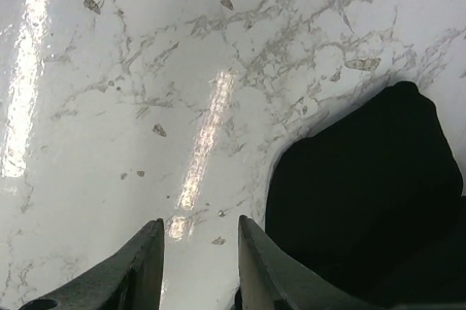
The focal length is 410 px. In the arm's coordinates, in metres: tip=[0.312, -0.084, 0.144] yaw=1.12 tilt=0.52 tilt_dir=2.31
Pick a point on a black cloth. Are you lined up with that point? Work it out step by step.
Black cloth: at (364, 200)
Spot straight below the gripper: (160, 129)
Error right in the image: about 0.148 m
Error up in the image: about -0.060 m
Image right, in the arm's axes = (cos(yaw), sin(yaw)) = (cos(1.12), sin(1.12)) = (0.436, 0.900)
Image up, in the arm's axes = (-sin(yaw), cos(yaw)) = (-0.900, 0.436)
Move = error right * image right + error up * image up = 0.148 * (0.436, 0.900) + (-0.060) * (-0.900, 0.436) = (0.119, 0.107) m
Goal = tip + move = (0.312, -0.084) + (0.119, 0.107) = (0.431, 0.023) m
Length of the move = sqrt(0.119^2 + 0.107^2) = 0.160 m
Lined up (within 0.02 m)? 0.160 >= 0.02, so no
